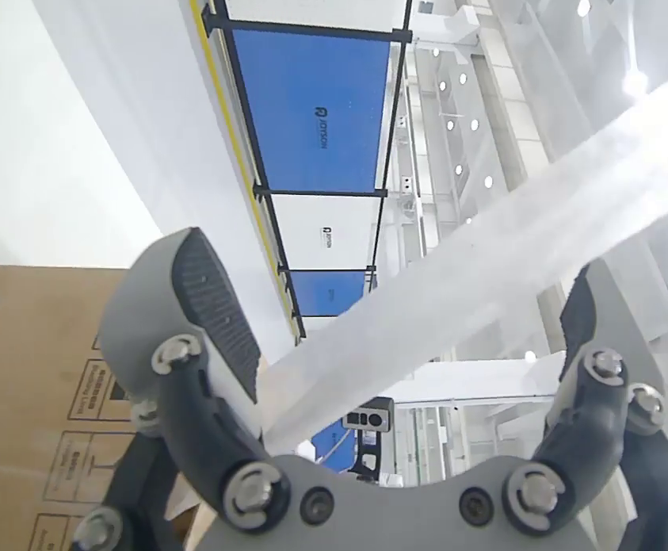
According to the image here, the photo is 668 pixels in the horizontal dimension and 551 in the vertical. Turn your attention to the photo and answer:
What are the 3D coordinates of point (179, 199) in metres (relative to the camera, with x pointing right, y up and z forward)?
(-0.761, 0.382, 1.975)

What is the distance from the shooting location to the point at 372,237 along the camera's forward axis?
3.866m

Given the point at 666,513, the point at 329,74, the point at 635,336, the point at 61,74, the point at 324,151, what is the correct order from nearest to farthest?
the point at 666,513 → the point at 635,336 → the point at 61,74 → the point at 329,74 → the point at 324,151

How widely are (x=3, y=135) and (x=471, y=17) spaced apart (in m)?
8.512

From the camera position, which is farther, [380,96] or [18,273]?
[380,96]

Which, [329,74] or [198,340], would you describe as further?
[329,74]

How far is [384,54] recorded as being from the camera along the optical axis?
2204mm

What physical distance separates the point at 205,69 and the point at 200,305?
2.443m

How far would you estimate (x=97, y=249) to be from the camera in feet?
1.346

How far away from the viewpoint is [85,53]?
1.223 metres

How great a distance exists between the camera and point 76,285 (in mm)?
266

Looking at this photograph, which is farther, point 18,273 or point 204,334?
point 18,273

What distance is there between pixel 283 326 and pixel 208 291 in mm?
4717

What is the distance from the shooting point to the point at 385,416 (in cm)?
49.6

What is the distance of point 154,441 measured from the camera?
0.091 m

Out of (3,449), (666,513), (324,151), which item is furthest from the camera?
(324,151)

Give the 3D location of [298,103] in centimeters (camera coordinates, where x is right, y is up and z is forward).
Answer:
(-24.9, 118.2, 256.3)

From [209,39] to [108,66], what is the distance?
1025 mm

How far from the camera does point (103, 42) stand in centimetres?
130.2

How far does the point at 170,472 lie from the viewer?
9.1 centimetres

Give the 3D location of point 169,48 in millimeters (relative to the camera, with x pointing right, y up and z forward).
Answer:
(-756, 1031, 1734)

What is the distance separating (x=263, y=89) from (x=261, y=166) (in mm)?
713

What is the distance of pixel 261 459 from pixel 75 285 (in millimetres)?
242
